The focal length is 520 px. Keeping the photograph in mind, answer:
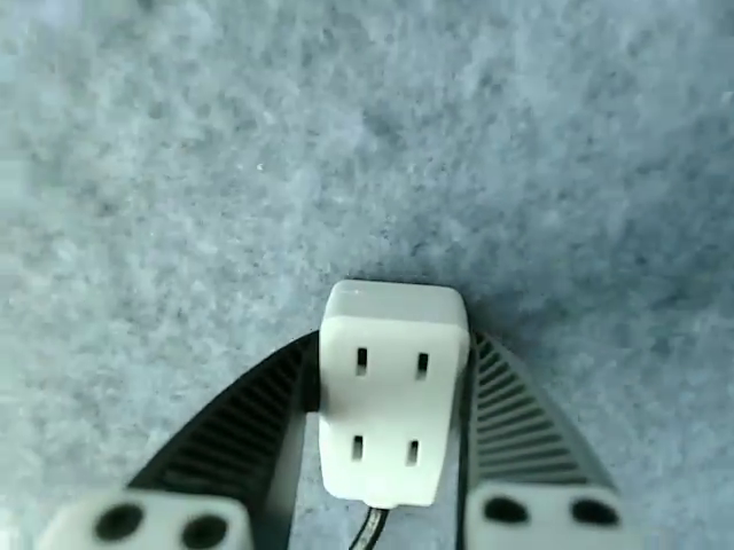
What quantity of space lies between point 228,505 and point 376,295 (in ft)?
0.167

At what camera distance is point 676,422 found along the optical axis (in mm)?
131

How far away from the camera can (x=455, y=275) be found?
114 mm

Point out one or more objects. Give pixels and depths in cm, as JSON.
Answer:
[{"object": "white outlet block", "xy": [390, 401], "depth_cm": 11.1}]

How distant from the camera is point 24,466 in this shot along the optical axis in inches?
5.61

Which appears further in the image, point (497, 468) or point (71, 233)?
point (71, 233)

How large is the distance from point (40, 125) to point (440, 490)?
0.425 feet

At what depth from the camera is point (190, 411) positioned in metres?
0.133

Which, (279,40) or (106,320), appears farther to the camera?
(106,320)

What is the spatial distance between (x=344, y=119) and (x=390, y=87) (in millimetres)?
11

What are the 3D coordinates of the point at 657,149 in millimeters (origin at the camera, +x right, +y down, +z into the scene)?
(57, -24, 101)

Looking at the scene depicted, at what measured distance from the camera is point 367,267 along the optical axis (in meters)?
0.114

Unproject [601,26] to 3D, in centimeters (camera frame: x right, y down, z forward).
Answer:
(4.2, -4.4, 9.2)

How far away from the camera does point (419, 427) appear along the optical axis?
114mm

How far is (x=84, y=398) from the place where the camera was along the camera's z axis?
0.131 m

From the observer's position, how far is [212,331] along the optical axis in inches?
4.82

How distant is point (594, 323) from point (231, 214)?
0.278 feet
